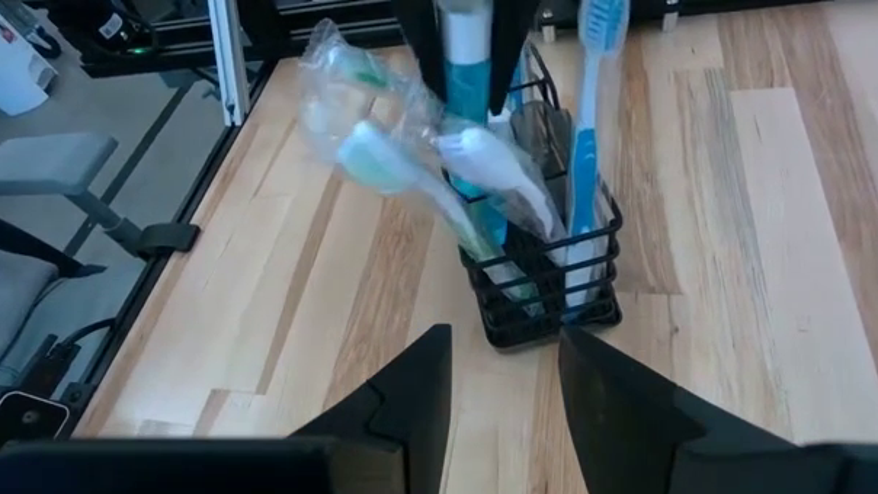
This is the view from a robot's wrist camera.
Along the camera's depth axis, the toothbrush @ column 595, row 35 relative to the holder @ column 542, row 125 is closer.
The vertical direction in the image that takes the gripper away from the holder @ column 542, row 125 is down.
As seen in the photo, from the toothbrush @ column 595, row 35 the gripper is off to the left.
